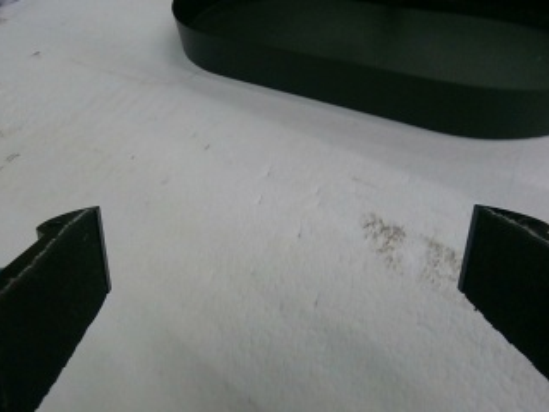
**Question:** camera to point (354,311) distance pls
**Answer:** 14.4 centimetres

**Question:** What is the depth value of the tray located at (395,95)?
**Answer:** 20.2 centimetres

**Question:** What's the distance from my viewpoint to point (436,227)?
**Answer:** 16.5 centimetres

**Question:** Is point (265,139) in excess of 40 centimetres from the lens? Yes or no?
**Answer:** no

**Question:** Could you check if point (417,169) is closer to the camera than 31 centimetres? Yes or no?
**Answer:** yes

